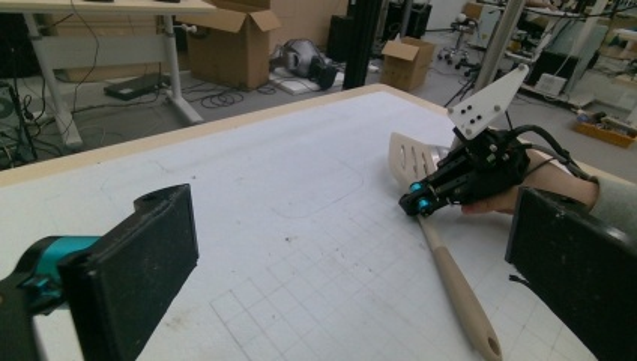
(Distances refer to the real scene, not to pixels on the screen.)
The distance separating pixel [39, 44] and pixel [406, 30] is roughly 10 feet.
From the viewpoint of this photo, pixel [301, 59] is 8 feet away.
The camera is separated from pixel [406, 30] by 12 feet.
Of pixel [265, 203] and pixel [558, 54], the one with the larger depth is pixel [558, 54].
